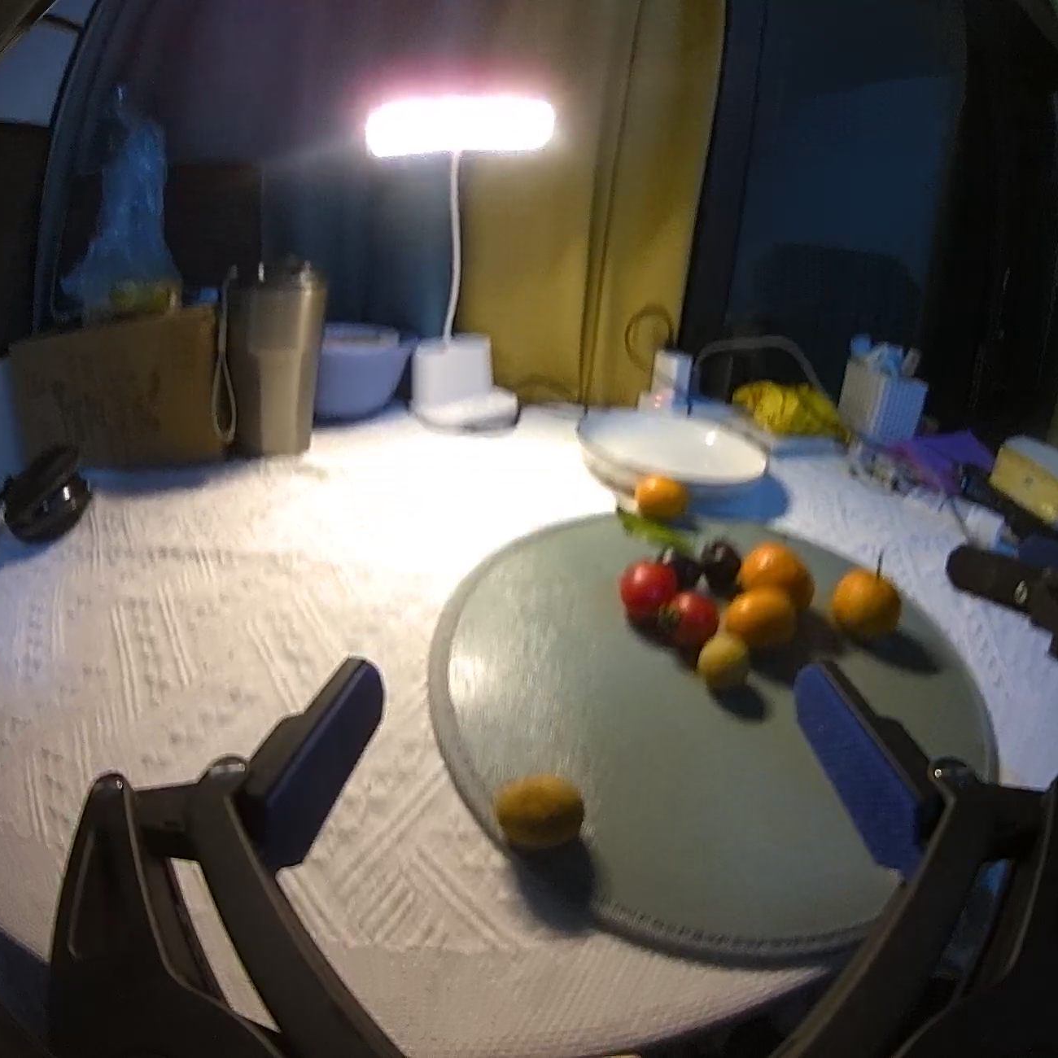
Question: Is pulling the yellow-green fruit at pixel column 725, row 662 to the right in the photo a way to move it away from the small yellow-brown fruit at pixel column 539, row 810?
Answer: yes

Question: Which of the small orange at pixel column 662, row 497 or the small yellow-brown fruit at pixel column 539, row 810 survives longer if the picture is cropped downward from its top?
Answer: the small yellow-brown fruit

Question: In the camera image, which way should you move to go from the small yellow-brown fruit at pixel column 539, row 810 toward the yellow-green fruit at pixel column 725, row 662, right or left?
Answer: right

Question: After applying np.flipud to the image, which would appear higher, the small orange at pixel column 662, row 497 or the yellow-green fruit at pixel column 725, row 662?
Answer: the yellow-green fruit

